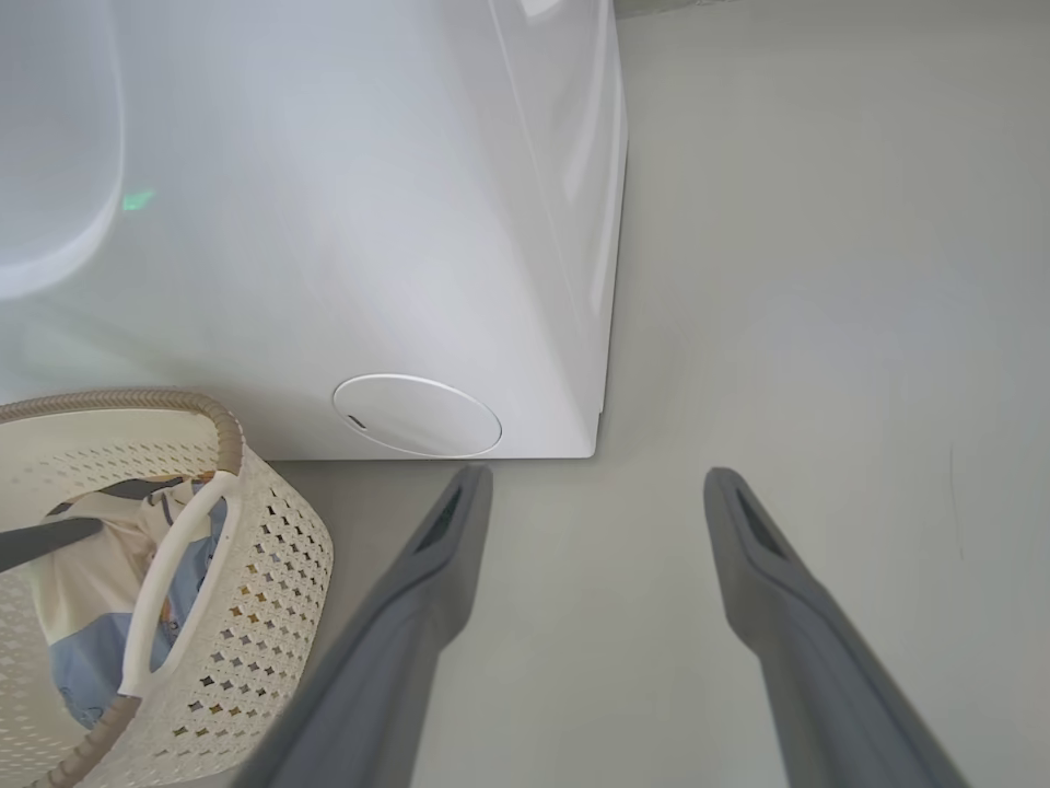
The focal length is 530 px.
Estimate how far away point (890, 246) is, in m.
0.443
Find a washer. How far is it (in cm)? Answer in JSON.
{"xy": [319, 220], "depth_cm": 21.1}
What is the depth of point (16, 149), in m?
0.214
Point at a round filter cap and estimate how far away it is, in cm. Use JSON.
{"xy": [418, 417], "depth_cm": 33.8}
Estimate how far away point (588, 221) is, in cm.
34.1
